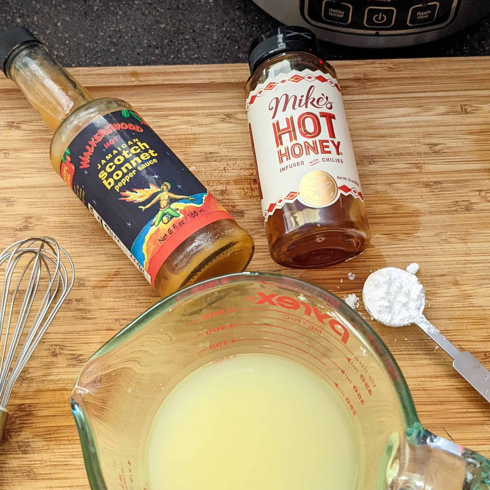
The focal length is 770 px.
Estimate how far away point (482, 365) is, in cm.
45.0
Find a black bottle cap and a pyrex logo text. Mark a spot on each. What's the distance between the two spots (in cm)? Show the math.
Black bottle cap: pixel (281, 43), depth ~ 44.7 cm
Pyrex logo text: pixel (306, 312), depth ~ 38.7 cm
Offset across the image ~ 15.0 cm
Depth offset = 44.7 - 38.7 = 6.0 cm
Distance = sqrt(offset across the image**2 + depth offset**2) = sqrt(15.0**2 + 6.0**2) = 16.2 cm
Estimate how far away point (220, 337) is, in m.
0.411
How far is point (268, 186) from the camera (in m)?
0.443
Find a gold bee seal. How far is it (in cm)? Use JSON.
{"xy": [318, 189], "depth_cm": 42.9}
